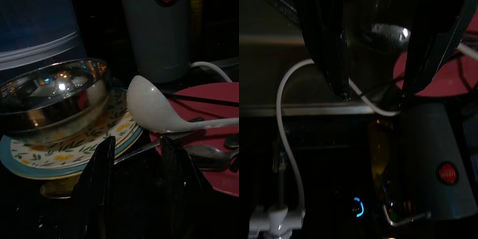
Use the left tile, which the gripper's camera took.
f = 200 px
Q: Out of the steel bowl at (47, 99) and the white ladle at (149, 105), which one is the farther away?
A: the steel bowl
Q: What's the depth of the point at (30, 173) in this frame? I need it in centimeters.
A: 22.4 cm
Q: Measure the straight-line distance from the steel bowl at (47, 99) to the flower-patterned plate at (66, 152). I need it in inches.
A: 3.7 in
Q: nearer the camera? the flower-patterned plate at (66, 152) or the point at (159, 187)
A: the point at (159, 187)
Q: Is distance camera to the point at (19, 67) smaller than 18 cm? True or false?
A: false
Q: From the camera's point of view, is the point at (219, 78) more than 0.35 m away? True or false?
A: true
